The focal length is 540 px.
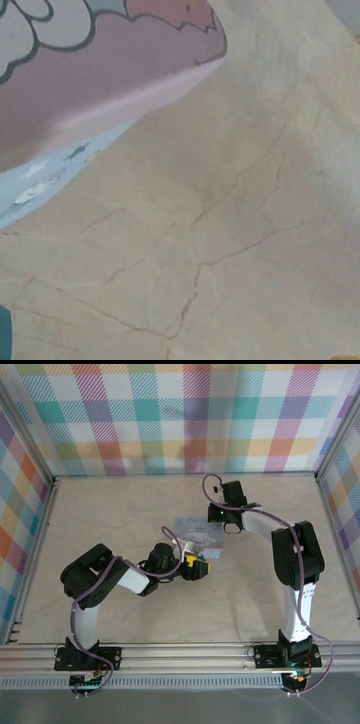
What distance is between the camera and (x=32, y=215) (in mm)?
153

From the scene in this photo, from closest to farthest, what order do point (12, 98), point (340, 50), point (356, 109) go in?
point (12, 98) < point (356, 109) < point (340, 50)

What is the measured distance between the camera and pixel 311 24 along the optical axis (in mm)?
454

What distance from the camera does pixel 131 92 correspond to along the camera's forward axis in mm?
82

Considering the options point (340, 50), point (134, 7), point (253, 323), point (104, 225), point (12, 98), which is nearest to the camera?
point (12, 98)

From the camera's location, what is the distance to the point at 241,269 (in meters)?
0.213

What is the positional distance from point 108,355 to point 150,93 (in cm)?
8.9

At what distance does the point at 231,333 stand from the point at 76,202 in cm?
7.1

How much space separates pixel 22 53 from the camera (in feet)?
0.228

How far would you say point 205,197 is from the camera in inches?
8.71

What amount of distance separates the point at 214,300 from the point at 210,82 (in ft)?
0.413

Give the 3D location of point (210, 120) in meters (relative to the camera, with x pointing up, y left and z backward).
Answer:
(0.028, -0.014, -0.257)

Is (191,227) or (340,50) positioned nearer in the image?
(191,227)

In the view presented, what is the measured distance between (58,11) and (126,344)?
10.5 centimetres

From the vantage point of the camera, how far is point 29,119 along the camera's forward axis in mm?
65

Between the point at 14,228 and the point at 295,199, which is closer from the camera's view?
the point at 14,228

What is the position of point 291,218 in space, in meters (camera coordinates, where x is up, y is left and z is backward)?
(-0.018, -0.052, -0.262)

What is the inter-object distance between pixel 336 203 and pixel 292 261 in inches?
2.97

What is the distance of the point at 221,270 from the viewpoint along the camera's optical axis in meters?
0.204

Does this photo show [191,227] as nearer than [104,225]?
No

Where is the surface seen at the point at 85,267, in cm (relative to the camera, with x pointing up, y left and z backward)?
(-2.6, 2.8, -15.8)

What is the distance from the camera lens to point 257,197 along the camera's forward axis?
9.87 inches

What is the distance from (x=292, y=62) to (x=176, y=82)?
11.82 inches
